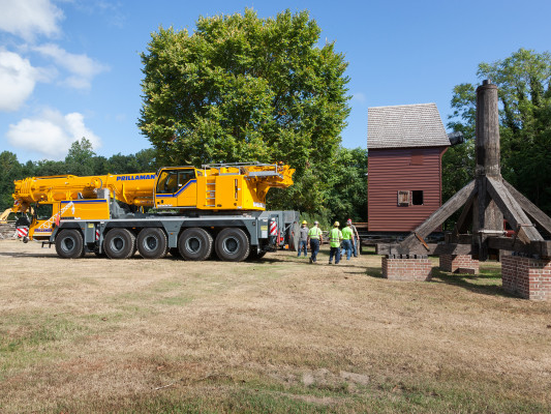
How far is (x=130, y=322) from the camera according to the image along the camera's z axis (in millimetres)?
6002

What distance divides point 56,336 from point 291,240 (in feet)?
35.1

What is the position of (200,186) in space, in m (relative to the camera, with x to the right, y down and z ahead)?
(-2.67, -0.71, 15.00)

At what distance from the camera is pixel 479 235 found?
9.78 meters

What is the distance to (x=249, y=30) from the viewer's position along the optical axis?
23876 millimetres

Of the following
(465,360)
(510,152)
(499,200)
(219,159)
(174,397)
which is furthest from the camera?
(510,152)

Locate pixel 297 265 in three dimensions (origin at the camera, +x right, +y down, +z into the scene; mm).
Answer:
(709, 1910, 13890)

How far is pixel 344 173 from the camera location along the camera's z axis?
1664 inches

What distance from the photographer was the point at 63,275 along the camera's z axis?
10.8 metres

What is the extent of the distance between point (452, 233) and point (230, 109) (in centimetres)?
1361

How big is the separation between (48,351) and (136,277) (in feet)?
19.5

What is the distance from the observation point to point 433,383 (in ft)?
12.4

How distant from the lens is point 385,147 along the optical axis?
819 inches

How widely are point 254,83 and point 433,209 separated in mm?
10893

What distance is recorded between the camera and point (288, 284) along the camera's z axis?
31.6ft

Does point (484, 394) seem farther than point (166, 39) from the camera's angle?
No

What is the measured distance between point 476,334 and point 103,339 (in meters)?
4.68

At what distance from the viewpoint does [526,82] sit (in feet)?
115

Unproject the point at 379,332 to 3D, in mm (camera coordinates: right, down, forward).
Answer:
(1363, 1640, 5542)

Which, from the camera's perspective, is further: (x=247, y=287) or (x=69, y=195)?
(x=69, y=195)

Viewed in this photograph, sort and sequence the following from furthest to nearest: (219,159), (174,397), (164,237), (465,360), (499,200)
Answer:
(219,159), (164,237), (499,200), (465,360), (174,397)

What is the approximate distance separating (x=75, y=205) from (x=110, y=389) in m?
14.4

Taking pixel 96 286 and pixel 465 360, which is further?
pixel 96 286
